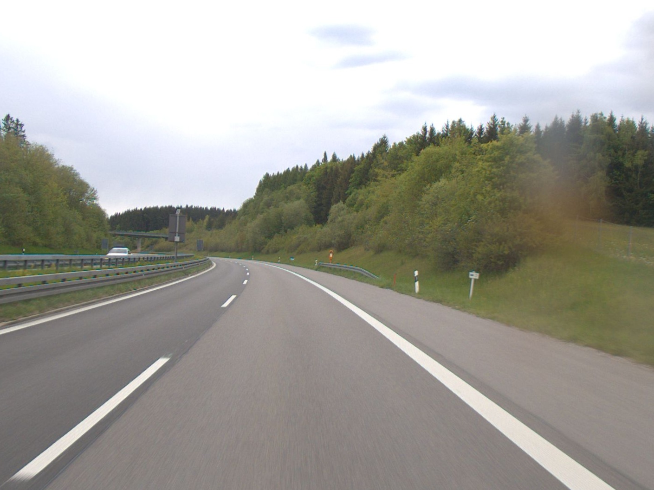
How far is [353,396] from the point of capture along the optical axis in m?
8.30

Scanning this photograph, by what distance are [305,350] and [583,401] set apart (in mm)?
5301

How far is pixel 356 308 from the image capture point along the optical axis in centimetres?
2183

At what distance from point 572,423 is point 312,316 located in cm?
1240

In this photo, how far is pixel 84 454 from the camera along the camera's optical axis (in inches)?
225

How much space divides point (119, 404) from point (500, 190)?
32.7 metres

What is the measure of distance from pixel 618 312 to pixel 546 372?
35.6 feet

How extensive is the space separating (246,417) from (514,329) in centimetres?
1017

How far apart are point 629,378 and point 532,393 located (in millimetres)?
1988

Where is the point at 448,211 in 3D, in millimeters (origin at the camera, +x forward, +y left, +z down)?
(55520, -8973, -2356)

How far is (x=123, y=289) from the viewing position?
95.5ft

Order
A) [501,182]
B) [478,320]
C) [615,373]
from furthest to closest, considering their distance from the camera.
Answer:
1. [501,182]
2. [478,320]
3. [615,373]

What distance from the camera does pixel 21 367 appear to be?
33.3 feet

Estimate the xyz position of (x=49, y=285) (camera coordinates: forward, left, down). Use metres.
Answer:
(22.04, 8.20, 1.13)

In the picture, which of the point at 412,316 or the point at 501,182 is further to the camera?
the point at 501,182

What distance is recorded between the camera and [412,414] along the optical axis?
23.9ft

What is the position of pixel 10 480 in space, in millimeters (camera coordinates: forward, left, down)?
(5057, 2158, 1528)

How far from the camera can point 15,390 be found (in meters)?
8.47

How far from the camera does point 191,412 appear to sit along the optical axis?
23.8ft

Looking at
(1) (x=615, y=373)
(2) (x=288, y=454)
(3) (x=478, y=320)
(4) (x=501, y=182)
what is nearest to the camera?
(2) (x=288, y=454)

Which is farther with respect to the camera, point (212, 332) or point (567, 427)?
point (212, 332)

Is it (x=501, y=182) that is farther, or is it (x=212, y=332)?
(x=501, y=182)

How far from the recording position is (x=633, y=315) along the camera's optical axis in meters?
18.7
